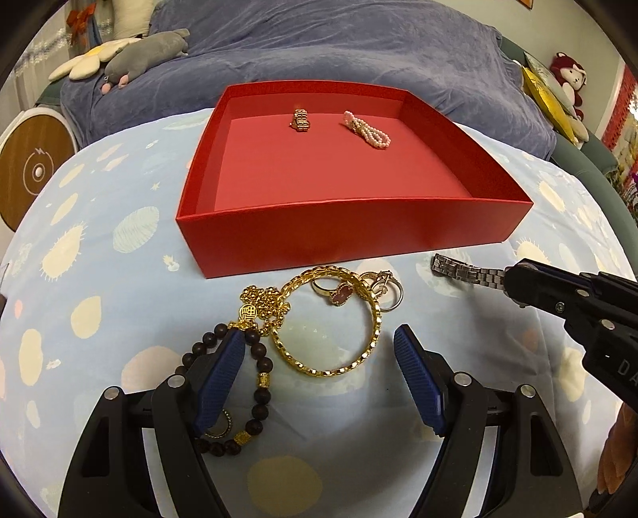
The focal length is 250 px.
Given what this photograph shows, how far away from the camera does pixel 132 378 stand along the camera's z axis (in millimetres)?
96

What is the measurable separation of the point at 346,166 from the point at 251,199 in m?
0.092

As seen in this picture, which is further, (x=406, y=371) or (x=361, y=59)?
(x=361, y=59)

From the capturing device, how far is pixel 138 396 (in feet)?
0.205

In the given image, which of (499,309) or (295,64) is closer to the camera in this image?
(499,309)

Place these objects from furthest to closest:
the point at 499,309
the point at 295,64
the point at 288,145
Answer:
the point at 295,64
the point at 288,145
the point at 499,309

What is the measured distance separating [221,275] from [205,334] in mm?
36

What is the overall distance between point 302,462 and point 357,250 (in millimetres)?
117

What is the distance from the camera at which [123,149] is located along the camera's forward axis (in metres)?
0.228

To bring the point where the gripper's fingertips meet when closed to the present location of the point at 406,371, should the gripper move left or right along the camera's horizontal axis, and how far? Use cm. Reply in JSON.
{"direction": "right", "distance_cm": 3.8}

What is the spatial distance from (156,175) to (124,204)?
0.044 m

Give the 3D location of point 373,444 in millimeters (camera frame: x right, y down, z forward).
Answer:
(25, 83, 93)

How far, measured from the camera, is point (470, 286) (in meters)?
0.147

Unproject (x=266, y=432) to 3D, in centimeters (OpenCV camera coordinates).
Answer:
(-2.5, 7.6, 9.3)

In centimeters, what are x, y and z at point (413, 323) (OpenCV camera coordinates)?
(5.2, 3.2, 13.0)

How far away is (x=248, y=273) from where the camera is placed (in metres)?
0.140

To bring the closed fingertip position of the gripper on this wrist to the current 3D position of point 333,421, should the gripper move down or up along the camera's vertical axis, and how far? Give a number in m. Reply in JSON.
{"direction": "down", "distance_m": 0.037}

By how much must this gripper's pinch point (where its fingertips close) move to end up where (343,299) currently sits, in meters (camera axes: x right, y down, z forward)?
(0.013, -0.018, 0.003)

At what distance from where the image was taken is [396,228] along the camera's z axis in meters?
0.130

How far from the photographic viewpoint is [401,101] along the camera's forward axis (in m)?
0.274

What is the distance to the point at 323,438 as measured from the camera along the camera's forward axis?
9.4 cm

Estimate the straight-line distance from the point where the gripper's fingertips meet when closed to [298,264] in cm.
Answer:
4.0

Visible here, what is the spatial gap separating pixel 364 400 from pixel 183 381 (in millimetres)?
81

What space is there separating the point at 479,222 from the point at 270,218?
0.442 ft

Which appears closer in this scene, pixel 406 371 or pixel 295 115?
pixel 406 371

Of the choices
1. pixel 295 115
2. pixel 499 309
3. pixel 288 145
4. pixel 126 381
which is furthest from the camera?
pixel 295 115

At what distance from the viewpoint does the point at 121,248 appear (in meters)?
0.142
